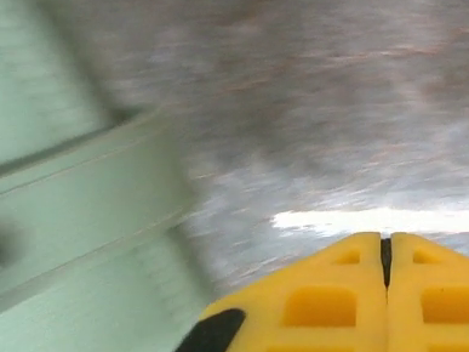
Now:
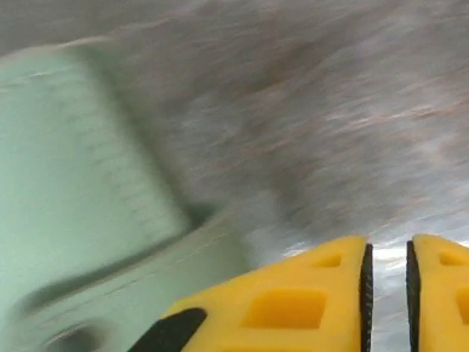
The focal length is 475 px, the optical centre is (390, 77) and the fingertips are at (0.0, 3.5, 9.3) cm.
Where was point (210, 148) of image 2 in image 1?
[182, 85]
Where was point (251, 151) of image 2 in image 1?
[224, 88]
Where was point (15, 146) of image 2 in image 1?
out of view
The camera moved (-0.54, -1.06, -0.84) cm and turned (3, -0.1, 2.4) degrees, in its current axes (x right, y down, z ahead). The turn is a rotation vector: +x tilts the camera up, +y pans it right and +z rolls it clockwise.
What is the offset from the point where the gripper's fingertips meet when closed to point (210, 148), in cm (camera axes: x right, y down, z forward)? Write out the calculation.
In image 1: (182, 85)
Lens distortion: small
With the camera's turn undone = (182, 85) rotated by (-3, 0.1, -2.4) degrees = (183, 119)
Shift in y = 119 - 148 = -29 px
Pixels from centre = 119 - 77 = 42 px
Depth = (focal length * move down - pixels from centre * move ahead) / shift = (475 * (-1.06) - 42 * (-0.84)) / (-29) = (-503.5 - (-35.28)) / (-29) = -468.22 / (-29) = 16.1 cm
Right of the camera = (x - centre x) * depth / focal length = (210 - 390) * 16.1 / 475 = -6.1 cm
Down from the camera = (y - centre y) * depth / focal length = (148 - 77) * 16.1 / 475 = 2.4 cm
Offset = (right, down, depth) - fingertips = (-6.1, 2.4, 16.1) - (0.0, 3.5, 9.3) = (-6.1, -1.1, 6.8) cm
Between the fingers? no
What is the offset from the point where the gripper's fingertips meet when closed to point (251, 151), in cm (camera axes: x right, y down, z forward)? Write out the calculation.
In image 1: (224, 88)
Lens distortion: small
With the camera's turn undone = (224, 88) rotated by (-3, 0.1, -2.4) degrees = (226, 120)
Shift in y = 120 - 151 = -31 px
Pixels from centre = 120 - 77 = 43 px
Depth = (focal length * move down - pixels from centre * move ahead) / shift = (475 * (-1.06) - 43 * (-0.84)) / (-31) = (-503.5 - (-36.12)) / (-31) = -467.38 / (-31) = 15.1 cm
Right of the camera = (x - centre x) * depth / focal length = (251 - 390) * 15.1 / 475 = -4.4 cm
Down from the camera = (y - centre y) * depth / focal length = (151 - 77) * 15.1 / 475 = 2.4 cm
Offset = (right, down, depth) - fingertips = (-4.4, 2.4, 15.1) - (0.0, 3.5, 9.3) = (-4.4, -1.1, 5.8) cm
Between the fingers? no
